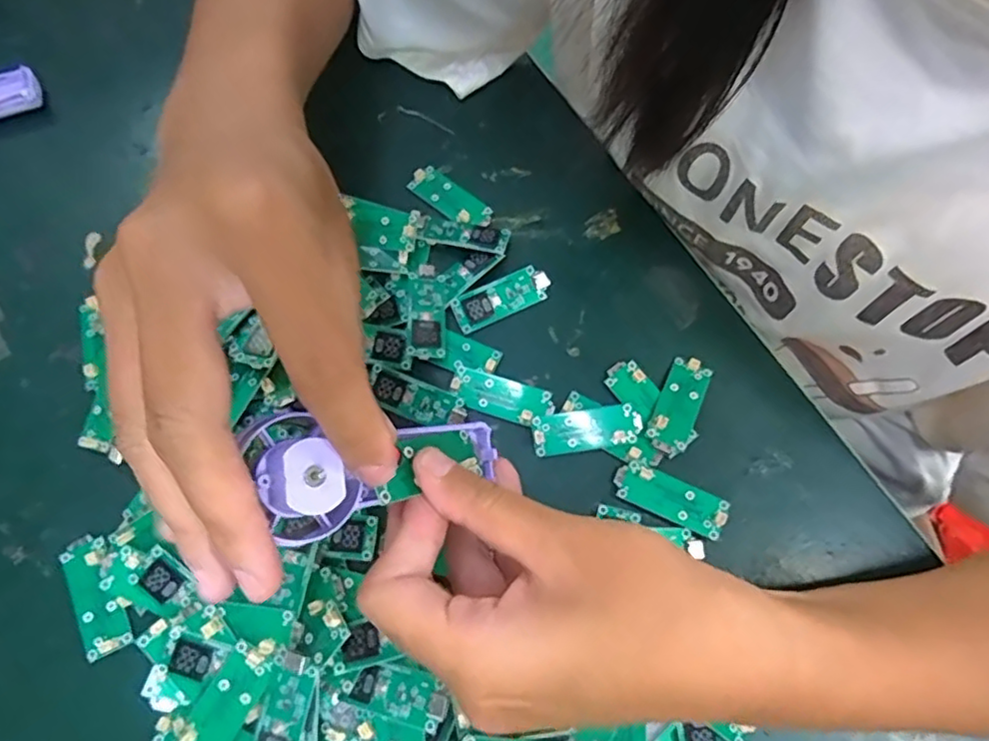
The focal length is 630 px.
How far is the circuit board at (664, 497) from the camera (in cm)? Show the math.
Edge pixels: (615, 474), (726, 523)
True span ≈ 5.5 cm
Apparent span = √((726 - 615)² + (523 - 474)²) = 121 px
Distance from the camera = focal length · true span / apparent span = 630 · 5.5 / 121 = 28.6 cm
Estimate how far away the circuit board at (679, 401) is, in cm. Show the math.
Edge pixels: (699, 360), (663, 452)
True span ≈ 4.8 cm
Apparent span = √((699 - 663)² + (452 - 360)²) = 99 px
Distance from the camera = focal length · true span / apparent span = 630 · 4.8 / 99 = 30.5 cm
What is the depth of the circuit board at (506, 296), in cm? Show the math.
Edge pixels: (454, 318), (548, 276)
True span ≈ 5.3 cm
Apparent span = √((548 - 454)² + (318 - 276)²) = 103 px
Distance from the camera = focal length · true span / apparent span = 630 · 5.3 / 103 = 32.4 cm
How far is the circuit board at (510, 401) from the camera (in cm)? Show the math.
Edge pixels: (453, 381), (554, 412)
True span ≈ 5.1 cm
Apparent span = √((554 - 453)² + (412 - 381)²) = 106 px
Distance from the camera = focal length · true span / apparent span = 630 · 5.1 / 106 = 30.3 cm
